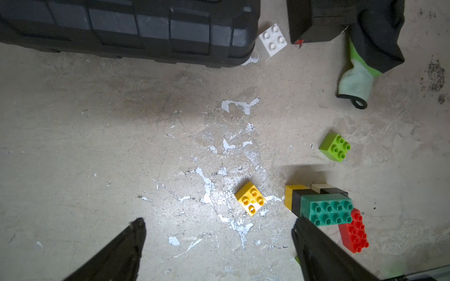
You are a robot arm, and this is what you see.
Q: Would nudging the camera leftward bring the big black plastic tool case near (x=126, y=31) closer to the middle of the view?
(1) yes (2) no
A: 1
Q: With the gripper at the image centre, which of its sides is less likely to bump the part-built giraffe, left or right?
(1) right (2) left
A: 2
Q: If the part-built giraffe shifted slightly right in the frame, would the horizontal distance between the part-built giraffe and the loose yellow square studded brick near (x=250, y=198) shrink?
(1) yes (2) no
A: 2
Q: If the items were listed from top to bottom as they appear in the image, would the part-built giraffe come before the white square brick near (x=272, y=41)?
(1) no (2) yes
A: 1
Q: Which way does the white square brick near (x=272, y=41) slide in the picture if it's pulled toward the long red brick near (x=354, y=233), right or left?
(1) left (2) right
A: 2
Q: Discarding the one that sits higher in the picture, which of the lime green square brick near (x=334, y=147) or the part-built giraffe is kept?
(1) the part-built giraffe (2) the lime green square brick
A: 1
